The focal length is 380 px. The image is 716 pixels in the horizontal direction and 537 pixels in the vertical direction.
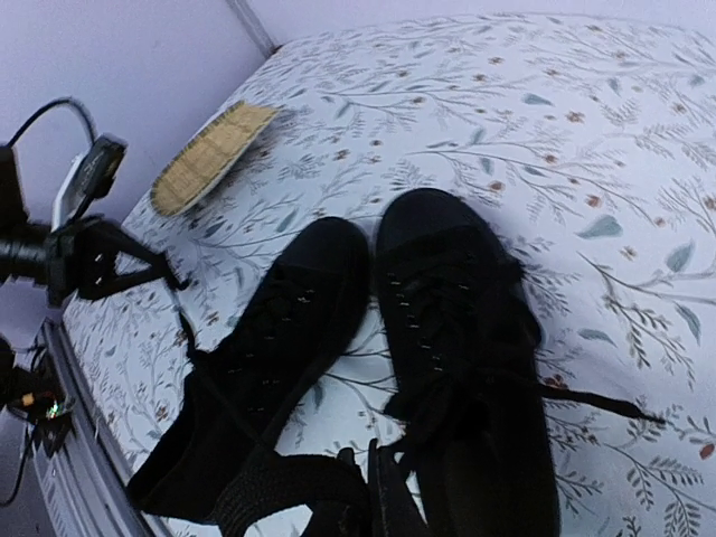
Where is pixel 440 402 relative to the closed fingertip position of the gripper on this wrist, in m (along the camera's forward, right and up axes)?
(0.055, 0.032, -0.003)

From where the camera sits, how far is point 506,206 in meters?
0.269

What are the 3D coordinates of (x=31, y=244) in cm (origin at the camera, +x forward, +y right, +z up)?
(25.2, -29.2, 2.0)

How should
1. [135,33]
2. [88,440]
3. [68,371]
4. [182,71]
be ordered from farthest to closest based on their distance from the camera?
[182,71]
[135,33]
[68,371]
[88,440]

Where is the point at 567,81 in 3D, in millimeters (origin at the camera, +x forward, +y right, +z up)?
(311, 208, 185)

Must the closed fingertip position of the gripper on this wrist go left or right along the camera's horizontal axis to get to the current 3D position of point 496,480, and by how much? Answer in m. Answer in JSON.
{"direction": "right", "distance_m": 0.055}

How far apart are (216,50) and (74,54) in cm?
29.9

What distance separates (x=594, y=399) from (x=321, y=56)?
621 mm

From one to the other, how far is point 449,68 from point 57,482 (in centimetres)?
69.1

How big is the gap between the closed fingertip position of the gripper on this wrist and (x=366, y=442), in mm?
138

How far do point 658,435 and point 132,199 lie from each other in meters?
0.805

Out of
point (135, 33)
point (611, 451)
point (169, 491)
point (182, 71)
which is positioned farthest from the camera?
point (182, 71)

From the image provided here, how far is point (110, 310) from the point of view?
1.439ft

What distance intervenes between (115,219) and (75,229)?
43.5 cm

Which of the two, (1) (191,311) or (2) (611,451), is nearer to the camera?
(2) (611,451)

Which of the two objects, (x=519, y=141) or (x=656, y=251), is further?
(x=519, y=141)

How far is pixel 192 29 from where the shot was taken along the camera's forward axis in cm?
61.2

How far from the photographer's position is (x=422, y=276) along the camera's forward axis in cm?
21.2

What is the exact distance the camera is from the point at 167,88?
0.621 m

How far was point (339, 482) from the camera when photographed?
73mm

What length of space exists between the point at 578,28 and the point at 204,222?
0.525 meters

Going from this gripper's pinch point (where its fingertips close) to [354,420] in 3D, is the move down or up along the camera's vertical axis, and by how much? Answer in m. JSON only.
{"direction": "down", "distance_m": 0.046}

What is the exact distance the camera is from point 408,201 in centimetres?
25.0

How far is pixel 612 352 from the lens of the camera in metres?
0.183

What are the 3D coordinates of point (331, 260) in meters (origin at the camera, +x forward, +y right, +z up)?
(0.257, -0.019, 0.004)

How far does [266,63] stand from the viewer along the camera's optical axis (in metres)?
0.685
